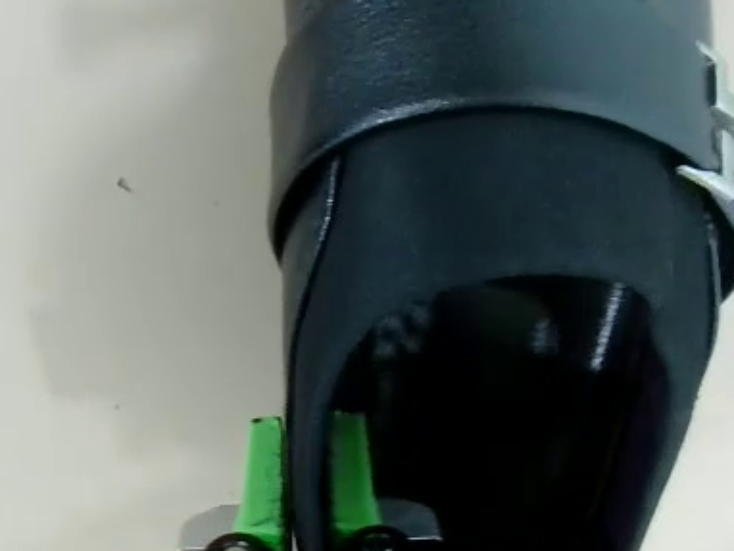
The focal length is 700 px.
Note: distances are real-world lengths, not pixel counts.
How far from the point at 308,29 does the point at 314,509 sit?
7.2 cm

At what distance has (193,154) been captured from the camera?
161mm

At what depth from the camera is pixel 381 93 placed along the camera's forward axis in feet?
0.27

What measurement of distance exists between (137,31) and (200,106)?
0.077 ft

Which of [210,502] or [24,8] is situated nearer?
[24,8]

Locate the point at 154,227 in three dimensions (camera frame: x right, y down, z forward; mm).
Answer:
(-52, -12, 166)

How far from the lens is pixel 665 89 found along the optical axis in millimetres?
85

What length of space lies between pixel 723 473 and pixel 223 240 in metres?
0.19

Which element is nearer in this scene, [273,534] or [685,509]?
[273,534]

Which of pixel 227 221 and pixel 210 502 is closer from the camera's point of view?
pixel 227 221

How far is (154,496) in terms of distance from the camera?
0.20 metres

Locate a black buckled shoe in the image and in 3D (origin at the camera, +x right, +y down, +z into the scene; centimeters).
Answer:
(498, 119), at (1.6, -1.8, 7.9)

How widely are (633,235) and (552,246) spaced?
0.01 meters

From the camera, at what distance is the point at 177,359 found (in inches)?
7.10

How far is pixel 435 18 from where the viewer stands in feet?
0.27

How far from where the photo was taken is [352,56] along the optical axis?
0.280ft

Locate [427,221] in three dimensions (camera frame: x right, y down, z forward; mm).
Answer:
(7, -6, 79)

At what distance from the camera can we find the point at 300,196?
3.61 inches
